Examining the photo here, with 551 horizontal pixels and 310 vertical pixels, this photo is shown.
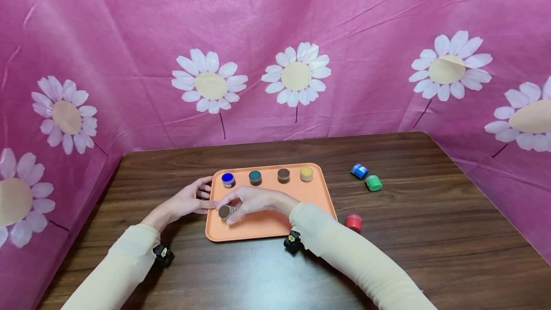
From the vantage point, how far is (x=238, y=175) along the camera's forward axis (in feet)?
2.005

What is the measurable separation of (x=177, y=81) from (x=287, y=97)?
11.47 inches

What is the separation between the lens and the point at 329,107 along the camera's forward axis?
2.108 ft

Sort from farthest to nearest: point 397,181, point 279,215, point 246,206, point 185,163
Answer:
point 185,163, point 397,181, point 279,215, point 246,206

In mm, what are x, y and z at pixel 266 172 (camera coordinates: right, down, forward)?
(-27, 54, 616)

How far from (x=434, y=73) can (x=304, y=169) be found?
452 mm

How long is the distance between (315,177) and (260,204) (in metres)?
0.201

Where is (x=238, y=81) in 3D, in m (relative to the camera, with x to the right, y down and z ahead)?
(-0.093, -0.202, 0.531)

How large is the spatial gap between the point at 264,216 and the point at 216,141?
0.323 m

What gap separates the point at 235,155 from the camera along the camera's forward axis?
2.200 ft

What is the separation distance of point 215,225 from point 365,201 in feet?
1.222

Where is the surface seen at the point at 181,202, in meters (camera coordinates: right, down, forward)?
(-0.202, 0.112, 0.464)

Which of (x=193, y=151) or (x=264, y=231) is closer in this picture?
(x=264, y=231)

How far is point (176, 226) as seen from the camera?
515mm

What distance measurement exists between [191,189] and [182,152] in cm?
22.2

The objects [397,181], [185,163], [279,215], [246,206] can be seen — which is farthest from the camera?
[185,163]

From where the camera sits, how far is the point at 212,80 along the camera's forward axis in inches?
20.33

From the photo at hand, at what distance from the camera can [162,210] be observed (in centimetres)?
43.6

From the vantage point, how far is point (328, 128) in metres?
0.695

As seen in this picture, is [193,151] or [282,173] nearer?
[282,173]

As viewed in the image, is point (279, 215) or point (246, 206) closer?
point (246, 206)

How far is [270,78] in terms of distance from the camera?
0.576m

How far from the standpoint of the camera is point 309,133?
716 mm
